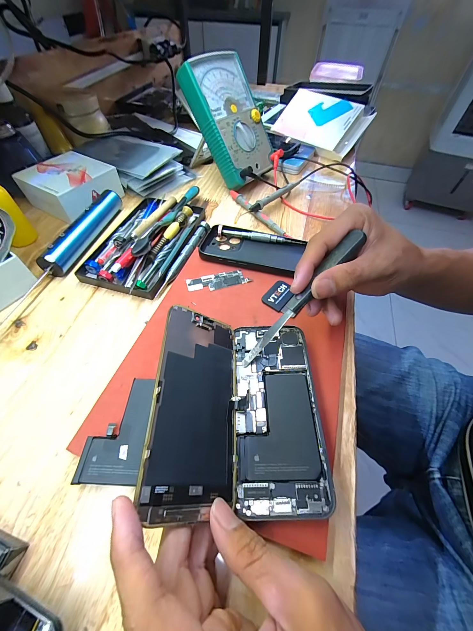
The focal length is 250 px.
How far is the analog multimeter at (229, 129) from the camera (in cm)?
38.1
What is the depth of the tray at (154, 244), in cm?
32.6
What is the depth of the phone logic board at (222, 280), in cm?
28.8
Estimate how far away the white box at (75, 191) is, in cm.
37.3
